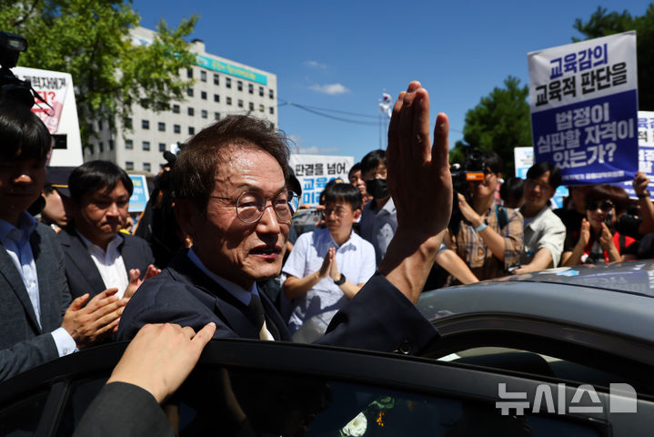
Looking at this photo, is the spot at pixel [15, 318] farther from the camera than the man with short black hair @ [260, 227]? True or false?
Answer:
True
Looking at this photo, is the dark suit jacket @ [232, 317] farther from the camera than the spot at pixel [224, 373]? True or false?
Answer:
True
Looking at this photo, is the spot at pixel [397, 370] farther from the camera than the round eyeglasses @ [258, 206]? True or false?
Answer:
False
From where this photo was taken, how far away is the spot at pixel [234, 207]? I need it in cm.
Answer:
90 cm
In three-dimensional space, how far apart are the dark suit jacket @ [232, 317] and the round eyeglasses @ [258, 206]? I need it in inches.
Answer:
6 in
